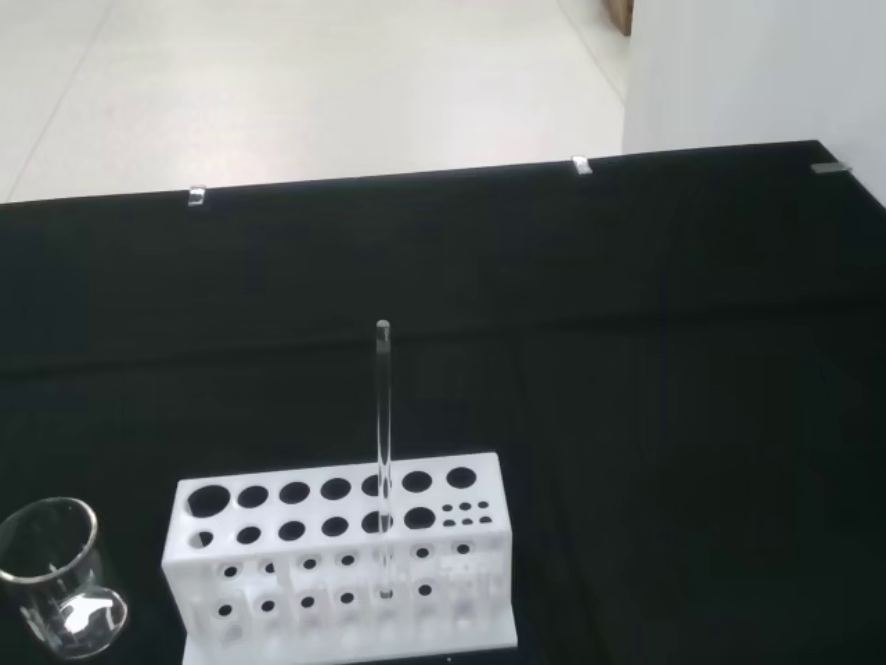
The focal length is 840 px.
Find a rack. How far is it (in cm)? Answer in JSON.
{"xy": [339, 568], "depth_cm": 59.7}
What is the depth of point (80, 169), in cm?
262.2
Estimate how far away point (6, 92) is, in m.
3.060
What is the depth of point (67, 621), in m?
0.565
